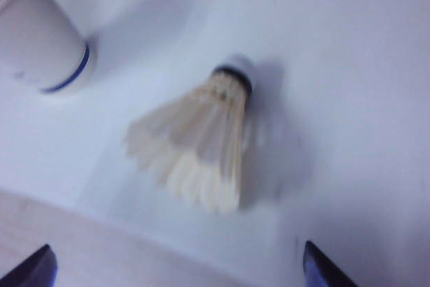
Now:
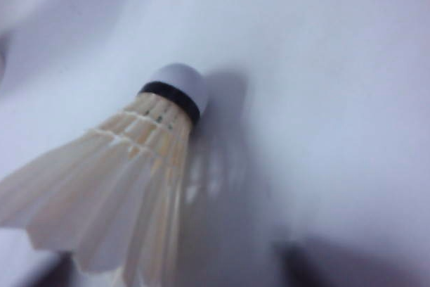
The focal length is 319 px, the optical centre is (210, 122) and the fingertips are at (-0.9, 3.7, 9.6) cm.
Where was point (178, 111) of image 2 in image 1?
[239, 84]
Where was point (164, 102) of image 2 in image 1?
[230, 77]
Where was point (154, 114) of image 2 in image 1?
[225, 84]
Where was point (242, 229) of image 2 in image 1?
[282, 165]
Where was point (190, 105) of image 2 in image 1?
[247, 81]
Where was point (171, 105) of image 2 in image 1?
[235, 80]
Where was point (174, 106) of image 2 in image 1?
[236, 81]
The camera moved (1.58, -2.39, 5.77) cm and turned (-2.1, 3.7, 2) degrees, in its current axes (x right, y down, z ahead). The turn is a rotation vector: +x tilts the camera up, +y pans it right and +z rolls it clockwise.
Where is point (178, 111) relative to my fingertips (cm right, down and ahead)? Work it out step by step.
In image 1: (239, 84)
Lens distortion: small
Without the rotation = (239, 84) rotated by (2.1, -3.7, -2) degrees = (217, 72)
Parallax in x = 217 - 178 = 39 px
Pixels from centre = 217 - 210 = 7 px
Depth = (focal length × move right - pixels from centre × move ahead) / parallax = (319 × 1.58 - 7 × 5.77) / 39 = (504.02 - 40.39) / 39 = 463.63 / 39 = 11.9 cm
Right of the camera = (x - centre x) × depth / focal length = (178 - 210) × 11.9 / 319 = -1.2 cm
Down from the camera = (y - centre y) × depth / focal length = (111 - 122) × 11.9 / 319 = -0.4 cm
From the fingertips = (right, down, depth) - fingertips = (-1.2, -0.4, 11.9) - (-0.9, 3.7, 9.6) = (-0.3, -4.1, 2.3) cm
If I closed now, would that point be between the fingertips? no
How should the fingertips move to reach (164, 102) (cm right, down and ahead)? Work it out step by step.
In image 1: (230, 77)
Lens distortion: small
Without the rotation = (230, 77) rotated by (2.1, -3.7, -2) degrees = (208, 65)
Parallax in x = 208 - 164 = 44 px
Pixels from centre = 208 - 210 = -2 px
Depth = (focal length × move right - pixels from centre × move ahead) / parallax = (319 × 1.58 - (-2) × 5.77) / 44 = (504.02 - (-11.54)) / 44 = 515.56 / 44 = 11.7 cm
Right of the camera = (x - centre x) × depth / focal length = (164 - 210) × 11.7 / 319 = -1.7 cm
Down from the camera = (y - centre y) × depth / focal length = (102 - 122) × 11.7 / 319 = -0.7 cm
From the fingertips = (right, down, depth) - fingertips = (-1.7, -0.7, 11.7) - (-0.9, 3.7, 9.6) = (-0.8, -4.4, 2.1) cm
If I closed now, would that point be between the fingertips? no
